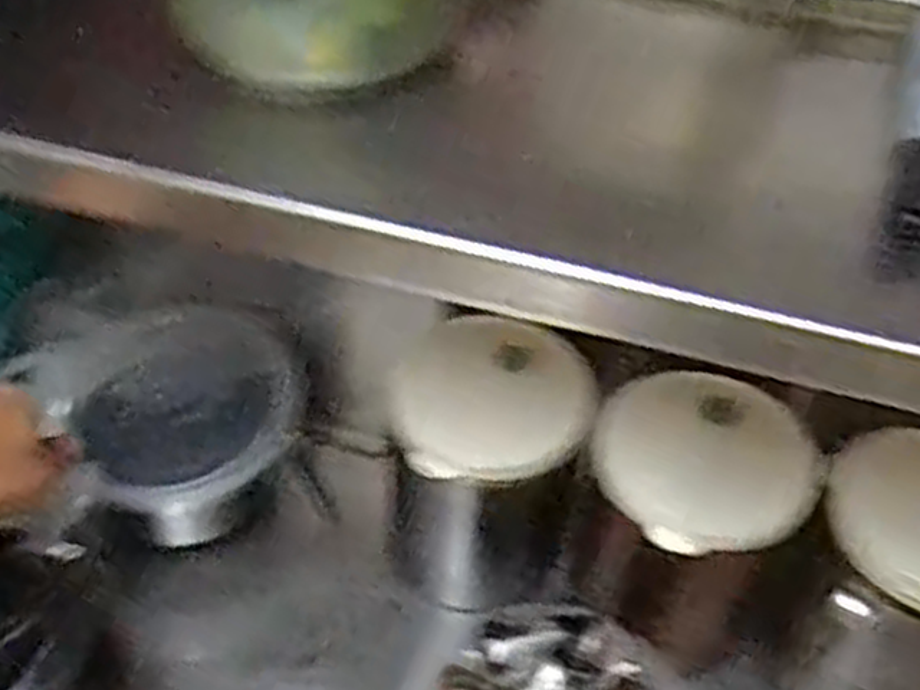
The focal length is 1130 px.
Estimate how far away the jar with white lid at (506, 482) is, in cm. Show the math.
Endpoints: (487, 315), (487, 611)
Real span ≈ 16.2 cm
Apparent span = 611 − 315 = 296 px
Depth = focal length × real span / apparent span = 1130 × 16.2 / 296 = 61.8 cm
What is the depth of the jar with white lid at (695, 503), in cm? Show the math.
Endpoints: (753, 385), (608, 615)
Real span ≈ 13.9 cm
Apparent span = √((753 − 608)² + (615 − 385)²) = 272 px
Depth = focal length × real span / apparent span = 1130 × 13.9 / 272 = 57.7 cm
